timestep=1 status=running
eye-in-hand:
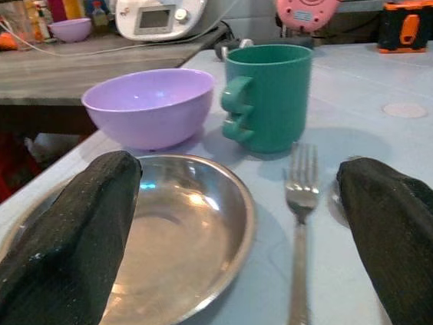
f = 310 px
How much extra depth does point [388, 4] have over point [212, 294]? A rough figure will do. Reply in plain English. The depth of point [388, 4] exceeds that of point [212, 294] by 0.41 m.
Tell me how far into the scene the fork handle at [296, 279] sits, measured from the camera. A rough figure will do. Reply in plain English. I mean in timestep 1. The fork handle at [296, 279] has a depth from the camera of 0.19 m.
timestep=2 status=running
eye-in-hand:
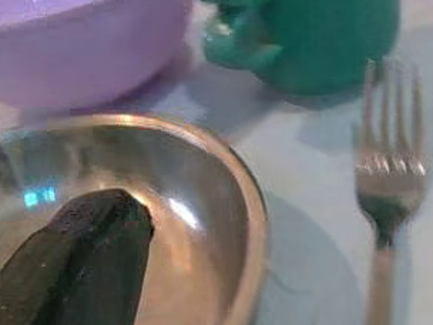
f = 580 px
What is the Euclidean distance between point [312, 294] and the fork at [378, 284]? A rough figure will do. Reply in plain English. A straight line from point [312, 294] to the fork at [378, 284] would be 0.02 m long.
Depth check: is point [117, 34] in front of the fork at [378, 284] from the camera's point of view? No.
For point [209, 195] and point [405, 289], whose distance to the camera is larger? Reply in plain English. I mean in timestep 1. Of point [209, 195] and point [405, 289], the camera is farther from point [209, 195].
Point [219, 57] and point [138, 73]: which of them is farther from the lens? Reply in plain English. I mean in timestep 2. Comparing how far point [219, 57] and point [138, 73] are from the camera, the farther is point [138, 73].
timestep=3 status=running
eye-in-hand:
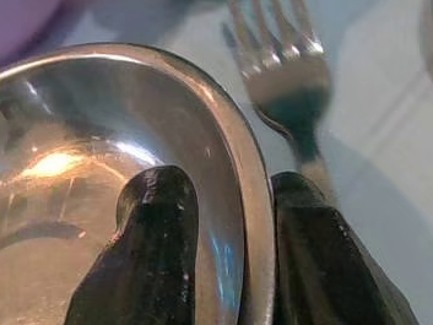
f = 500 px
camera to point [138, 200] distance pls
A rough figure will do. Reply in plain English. The distance between the lens and point [138, 200] is 0.09 m.
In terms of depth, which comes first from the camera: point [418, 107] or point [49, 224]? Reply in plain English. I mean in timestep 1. Of point [49, 224] and point [418, 107], the one nearer the lens is point [49, 224].
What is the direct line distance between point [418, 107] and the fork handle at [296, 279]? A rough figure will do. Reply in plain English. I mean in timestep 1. Between point [418, 107] and the fork handle at [296, 279], the distance is 0.31 m.
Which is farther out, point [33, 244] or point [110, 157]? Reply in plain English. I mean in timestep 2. Out of point [33, 244] and point [110, 157], the one further from the camera is point [110, 157].
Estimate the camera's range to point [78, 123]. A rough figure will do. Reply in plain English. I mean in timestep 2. The depth at point [78, 123] is 0.22 m.
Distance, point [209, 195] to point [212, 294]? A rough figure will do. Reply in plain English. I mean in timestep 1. The real-world distance between point [209, 195] and point [212, 294] is approximately 0.10 m.
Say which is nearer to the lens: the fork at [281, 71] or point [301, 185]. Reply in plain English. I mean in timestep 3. The nearer to the camera, of the fork at [281, 71] and point [301, 185], is point [301, 185].
